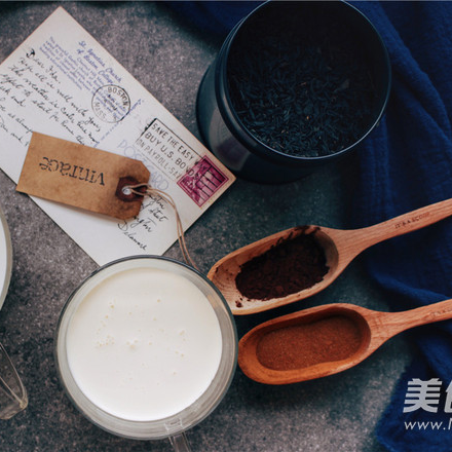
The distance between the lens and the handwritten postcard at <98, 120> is 352 mm.
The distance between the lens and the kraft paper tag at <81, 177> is 346 mm.
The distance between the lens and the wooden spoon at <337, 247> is 338 mm.
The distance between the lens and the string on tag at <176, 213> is 348 mm.
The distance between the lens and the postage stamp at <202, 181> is 351 mm.
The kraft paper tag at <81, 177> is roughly 35 mm across.
